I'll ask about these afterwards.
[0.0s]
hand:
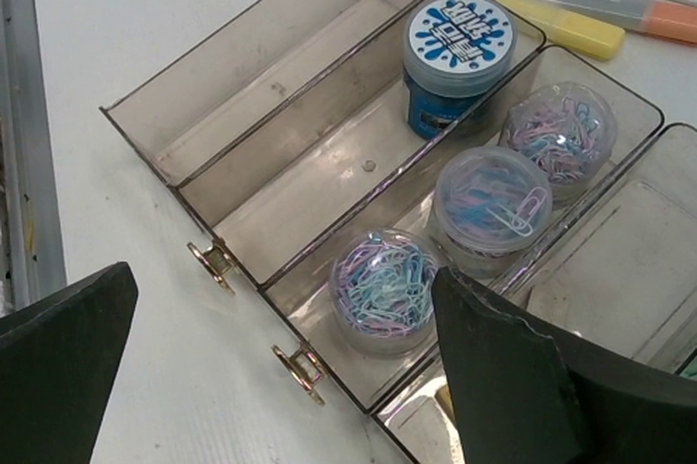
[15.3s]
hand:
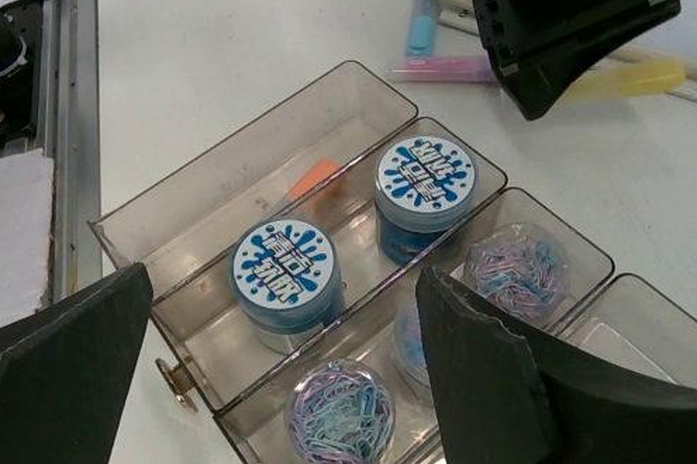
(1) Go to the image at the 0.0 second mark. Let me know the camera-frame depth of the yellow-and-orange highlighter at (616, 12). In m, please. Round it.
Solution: Around 0.38 m
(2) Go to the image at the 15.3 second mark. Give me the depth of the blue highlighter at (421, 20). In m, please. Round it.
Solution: Around 0.50 m
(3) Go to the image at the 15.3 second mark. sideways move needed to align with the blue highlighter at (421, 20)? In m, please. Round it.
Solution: 0.11 m to the right
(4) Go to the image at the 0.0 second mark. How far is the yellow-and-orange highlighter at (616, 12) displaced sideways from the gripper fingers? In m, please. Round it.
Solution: 0.22 m to the right
